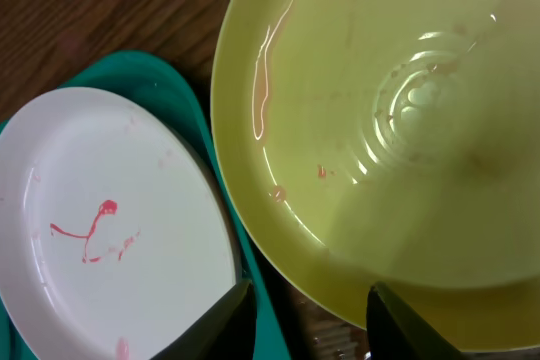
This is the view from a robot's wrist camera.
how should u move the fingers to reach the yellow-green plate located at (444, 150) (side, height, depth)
5.5cm to the right / 2.6cm up / 5.5cm forward
